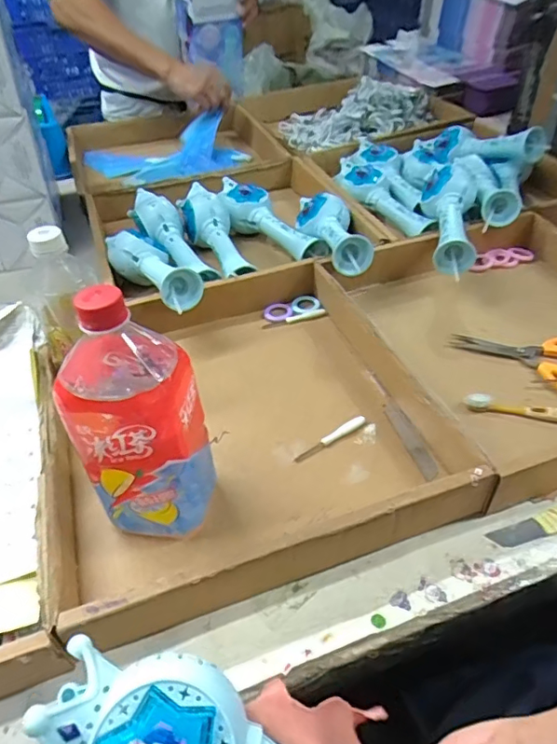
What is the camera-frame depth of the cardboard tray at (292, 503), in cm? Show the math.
Edges: (46, 610), (481, 450)
Real size parallel to the image plane ≈ 46.7 cm
Apparent size = sqrt((481 - 46)^2 + (610 - 450)^2) = 463 px
Focal length ≈ 530 px
Distance = focal length * real size / apparent size = 530 * 46.7 / 463 = 53.5 cm
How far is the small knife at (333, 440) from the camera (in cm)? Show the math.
Edges: (293, 460), (366, 419)
Real size parallel to the image plane ≈ 8.2 cm
Apparent size = sqrt((366 - 293)^2 + (460 - 419)^2) = 84 px
Distance = focal length * real size / apparent size = 530 * 8.2 / 84 = 51.7 cm
